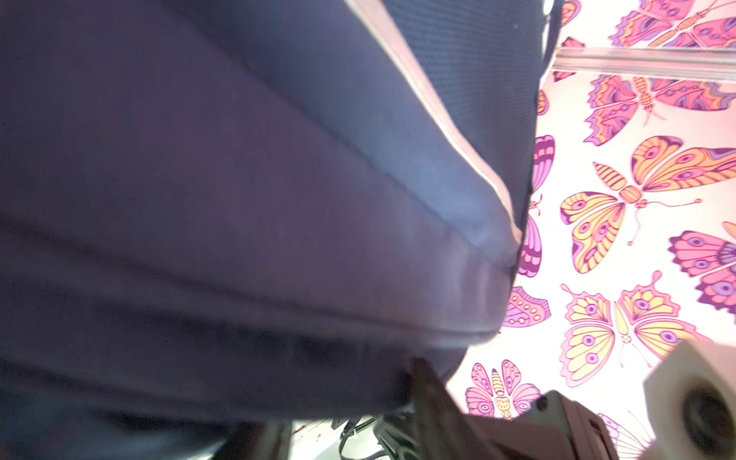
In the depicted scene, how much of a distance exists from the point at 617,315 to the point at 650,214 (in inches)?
7.97

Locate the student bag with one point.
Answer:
(239, 199)

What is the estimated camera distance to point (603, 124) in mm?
587

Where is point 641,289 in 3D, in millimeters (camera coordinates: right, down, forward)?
(576, 121, 515)

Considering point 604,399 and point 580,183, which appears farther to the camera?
point 580,183

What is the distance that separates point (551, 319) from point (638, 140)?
405mm

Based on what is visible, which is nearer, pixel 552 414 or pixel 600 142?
pixel 552 414

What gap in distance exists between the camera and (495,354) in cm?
63.2

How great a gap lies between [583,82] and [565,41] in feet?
0.326

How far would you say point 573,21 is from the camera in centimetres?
55.5

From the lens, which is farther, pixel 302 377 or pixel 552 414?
pixel 552 414

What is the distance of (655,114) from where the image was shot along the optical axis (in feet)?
1.781

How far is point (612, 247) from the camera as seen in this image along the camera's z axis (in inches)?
21.56

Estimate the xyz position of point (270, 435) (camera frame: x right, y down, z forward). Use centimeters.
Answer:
(-2.0, 4.8, 6.2)

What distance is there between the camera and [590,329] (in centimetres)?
54.6

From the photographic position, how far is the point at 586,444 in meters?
0.115

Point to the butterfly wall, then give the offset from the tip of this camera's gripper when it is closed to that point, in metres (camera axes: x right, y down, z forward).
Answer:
(637, 247), offset (0.583, -0.008, 0.433)

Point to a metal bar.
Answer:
[645,64]

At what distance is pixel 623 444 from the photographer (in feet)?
1.626

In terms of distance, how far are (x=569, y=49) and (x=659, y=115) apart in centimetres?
23.2
